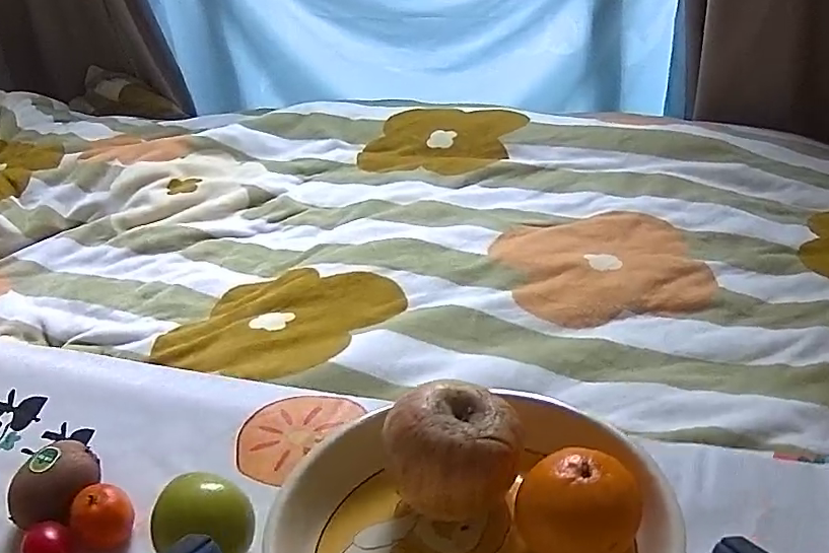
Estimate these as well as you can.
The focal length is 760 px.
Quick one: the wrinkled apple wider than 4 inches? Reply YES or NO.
NO.
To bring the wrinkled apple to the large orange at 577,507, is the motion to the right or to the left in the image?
Right.
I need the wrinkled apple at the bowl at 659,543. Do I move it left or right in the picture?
Right.
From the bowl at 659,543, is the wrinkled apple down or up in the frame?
Up.
